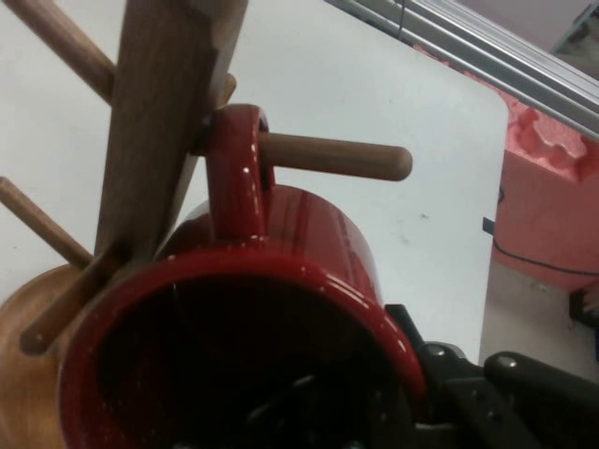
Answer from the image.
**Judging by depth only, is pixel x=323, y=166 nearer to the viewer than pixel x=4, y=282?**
Yes

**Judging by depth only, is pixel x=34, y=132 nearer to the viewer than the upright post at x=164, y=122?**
No

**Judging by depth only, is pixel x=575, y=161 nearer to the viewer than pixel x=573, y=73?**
No

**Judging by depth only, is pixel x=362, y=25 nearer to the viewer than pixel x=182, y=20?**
No

